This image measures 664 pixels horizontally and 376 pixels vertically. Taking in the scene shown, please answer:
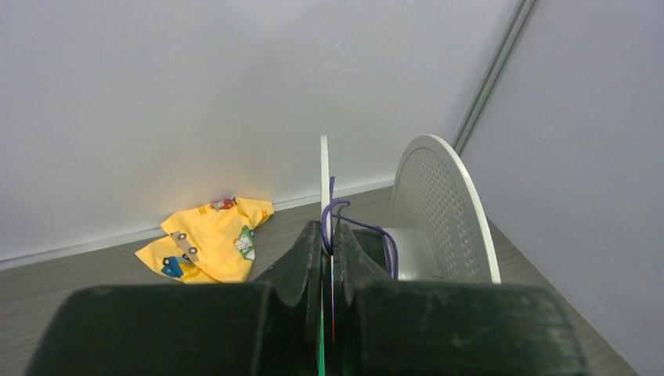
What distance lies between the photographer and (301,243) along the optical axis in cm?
11.6

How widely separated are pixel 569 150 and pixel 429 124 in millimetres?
314

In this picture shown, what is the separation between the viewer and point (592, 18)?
2.049ft

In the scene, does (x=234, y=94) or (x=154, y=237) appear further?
(x=154, y=237)

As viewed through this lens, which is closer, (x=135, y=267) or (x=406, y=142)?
(x=135, y=267)

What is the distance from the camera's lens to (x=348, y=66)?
66.6 cm

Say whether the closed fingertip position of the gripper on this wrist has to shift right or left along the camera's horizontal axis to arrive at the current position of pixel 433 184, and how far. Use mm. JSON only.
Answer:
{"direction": "right", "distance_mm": 63}

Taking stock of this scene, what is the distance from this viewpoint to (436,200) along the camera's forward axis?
19.8cm

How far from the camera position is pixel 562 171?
72.4 cm

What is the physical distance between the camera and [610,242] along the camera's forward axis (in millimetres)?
662

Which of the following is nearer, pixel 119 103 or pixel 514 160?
pixel 119 103

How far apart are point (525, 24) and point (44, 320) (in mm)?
1094

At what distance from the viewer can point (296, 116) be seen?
2.281ft

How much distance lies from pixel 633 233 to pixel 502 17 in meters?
0.509

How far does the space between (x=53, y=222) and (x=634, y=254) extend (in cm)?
109.5

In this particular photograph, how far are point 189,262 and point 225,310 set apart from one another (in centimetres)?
69.7

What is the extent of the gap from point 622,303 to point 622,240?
0.130 meters

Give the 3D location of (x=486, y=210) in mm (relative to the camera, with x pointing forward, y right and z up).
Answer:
(928, 426, -56)

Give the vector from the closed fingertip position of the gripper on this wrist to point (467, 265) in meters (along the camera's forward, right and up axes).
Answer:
(0.006, 0.065, -0.017)

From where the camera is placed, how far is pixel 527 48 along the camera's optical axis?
74.8 centimetres

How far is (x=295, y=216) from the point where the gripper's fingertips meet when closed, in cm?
66.3

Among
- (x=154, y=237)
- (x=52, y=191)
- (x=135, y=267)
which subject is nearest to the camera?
(x=52, y=191)

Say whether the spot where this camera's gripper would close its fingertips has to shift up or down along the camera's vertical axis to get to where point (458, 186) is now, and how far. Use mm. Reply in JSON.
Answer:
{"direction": "up", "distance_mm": 19}

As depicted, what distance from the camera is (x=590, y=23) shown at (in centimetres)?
62.9

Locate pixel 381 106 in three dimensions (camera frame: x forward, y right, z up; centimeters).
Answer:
(77.1, 11.4, 18.9)

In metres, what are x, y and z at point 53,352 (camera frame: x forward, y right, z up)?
(0.030, -0.025, -0.015)

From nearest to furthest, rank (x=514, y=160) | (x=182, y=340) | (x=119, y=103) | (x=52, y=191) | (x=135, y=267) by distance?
(x=182, y=340) < (x=119, y=103) < (x=52, y=191) < (x=135, y=267) < (x=514, y=160)
